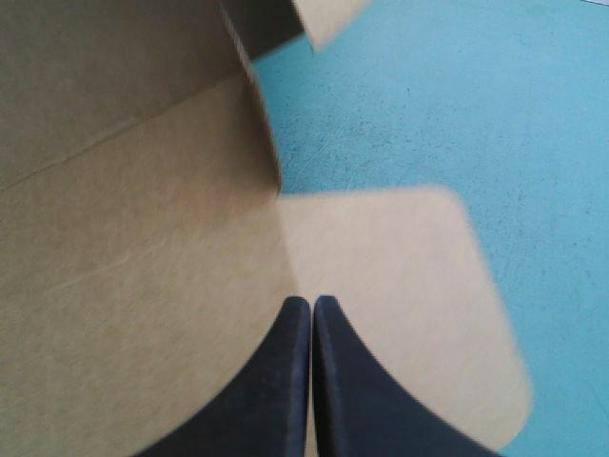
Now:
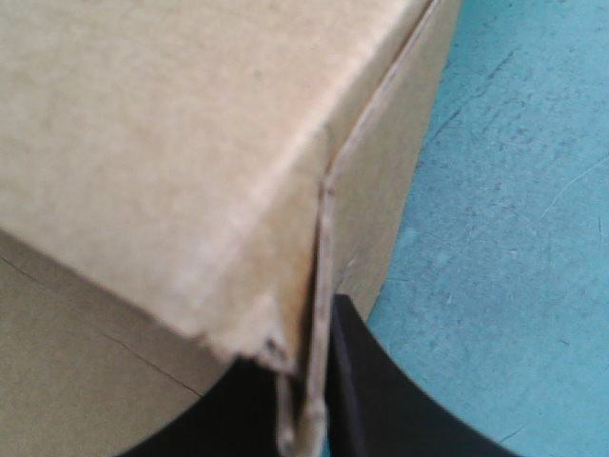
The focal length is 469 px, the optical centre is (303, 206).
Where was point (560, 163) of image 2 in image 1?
[294, 159]
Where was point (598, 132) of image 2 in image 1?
[310, 139]
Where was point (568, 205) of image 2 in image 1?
[303, 180]
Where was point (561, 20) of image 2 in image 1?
[278, 82]
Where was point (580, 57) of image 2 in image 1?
[293, 101]
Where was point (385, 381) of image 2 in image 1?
on the gripper
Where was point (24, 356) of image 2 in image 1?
out of view
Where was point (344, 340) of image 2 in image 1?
on the gripper
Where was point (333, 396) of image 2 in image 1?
on the gripper
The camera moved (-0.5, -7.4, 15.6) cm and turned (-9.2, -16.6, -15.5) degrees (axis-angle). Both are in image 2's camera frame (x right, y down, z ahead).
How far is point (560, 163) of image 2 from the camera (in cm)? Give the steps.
In image 1: (294, 159)
Lens distortion: small
With the camera's turn undone = (294, 159) rotated by (9.2, 16.6, 15.5) degrees = (458, 96)
Parallax in x = 458 - 560 = -102 px
Pixels from centre = 458 - 303 = 155 px
Depth = (focal length * move right - pixels from centre * move ahead) / parallax = (469 * (-0.5) - 155 * 15.6) / (-102) = (-234.5 - 2418) / (-102) = -2652.5 / (-102) = 26.0 cm
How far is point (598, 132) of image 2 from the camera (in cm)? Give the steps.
In image 1: (310, 139)
Lens distortion: small
With the camera's turn undone = (310, 139) rotated by (9.2, 16.6, 15.5) degrees = (483, 78)
Parallax in x = 483 - 598 = -115 px
Pixels from centre = 483 - 303 = 180 px
Depth = (focal length * move right - pixels from centre * move ahead) / parallax = (469 * (-0.5) - 180 * 15.6) / (-115) = (-234.5 - 2808) / (-115) = -3042.5 / (-115) = 26.5 cm
